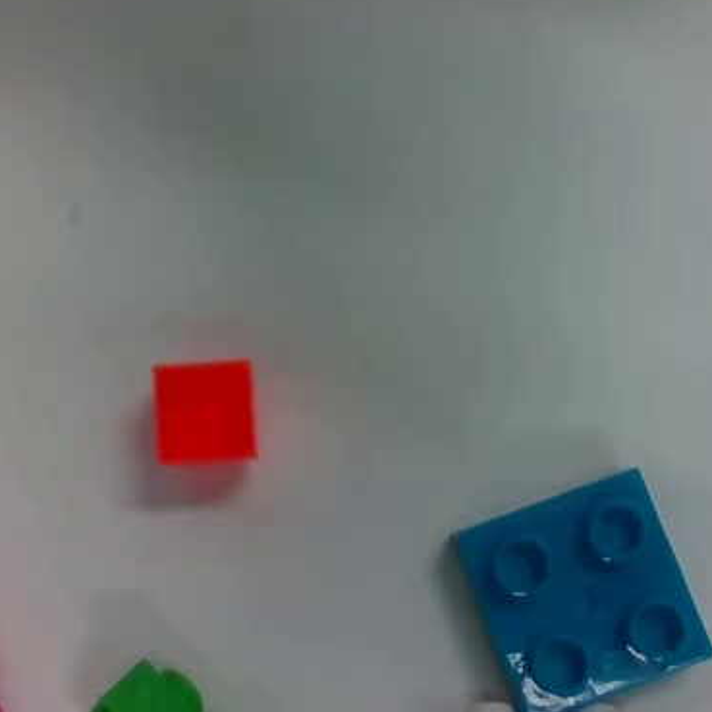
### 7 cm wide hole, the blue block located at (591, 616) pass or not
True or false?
True.

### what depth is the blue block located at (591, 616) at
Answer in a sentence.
The blue block located at (591, 616) appears at a camera distance of 18.8 cm.

